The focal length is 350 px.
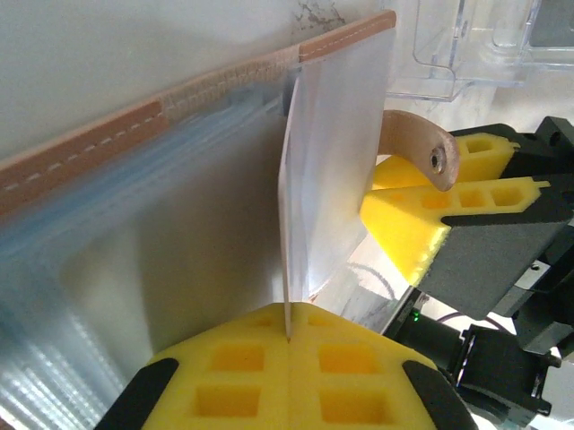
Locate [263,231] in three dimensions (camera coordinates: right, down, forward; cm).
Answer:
(-0.7, 0.5, 10.2)

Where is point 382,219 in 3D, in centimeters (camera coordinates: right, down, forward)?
(3.9, 0.2, 14.0)

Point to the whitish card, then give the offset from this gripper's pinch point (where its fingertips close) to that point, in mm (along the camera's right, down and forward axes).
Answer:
[336,161], offset (17, -48, 28)

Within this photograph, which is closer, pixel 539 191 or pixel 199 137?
pixel 199 137

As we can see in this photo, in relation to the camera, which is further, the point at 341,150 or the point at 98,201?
the point at 341,150

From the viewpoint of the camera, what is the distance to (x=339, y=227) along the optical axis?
0.145 m

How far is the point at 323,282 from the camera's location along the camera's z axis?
0.499ft

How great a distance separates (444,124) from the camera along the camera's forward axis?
0.947ft

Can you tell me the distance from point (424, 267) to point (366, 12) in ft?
0.310

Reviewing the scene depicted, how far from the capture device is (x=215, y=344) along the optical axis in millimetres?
70

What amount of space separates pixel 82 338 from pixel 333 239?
0.099 m

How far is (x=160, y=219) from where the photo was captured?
0.226ft

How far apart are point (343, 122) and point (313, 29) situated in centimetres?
3.1

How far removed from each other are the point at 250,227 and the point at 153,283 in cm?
3.1

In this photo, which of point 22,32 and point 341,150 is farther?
point 341,150

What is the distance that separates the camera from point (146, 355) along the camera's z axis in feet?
0.250

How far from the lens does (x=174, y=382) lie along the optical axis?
0.189ft

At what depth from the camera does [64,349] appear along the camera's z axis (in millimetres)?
61
